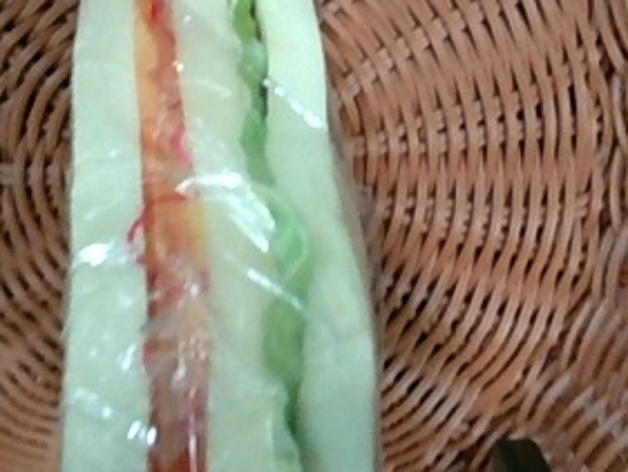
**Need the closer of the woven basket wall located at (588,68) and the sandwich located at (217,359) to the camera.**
The sandwich.

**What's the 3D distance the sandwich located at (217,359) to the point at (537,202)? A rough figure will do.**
4 inches.

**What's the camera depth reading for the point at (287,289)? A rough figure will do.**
6 inches.

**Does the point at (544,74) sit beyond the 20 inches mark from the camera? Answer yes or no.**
No.

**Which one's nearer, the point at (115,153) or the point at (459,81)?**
The point at (115,153).

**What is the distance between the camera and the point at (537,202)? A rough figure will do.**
9 inches.

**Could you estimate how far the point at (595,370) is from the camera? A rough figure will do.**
9 inches.

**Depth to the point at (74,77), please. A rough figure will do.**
7 inches.

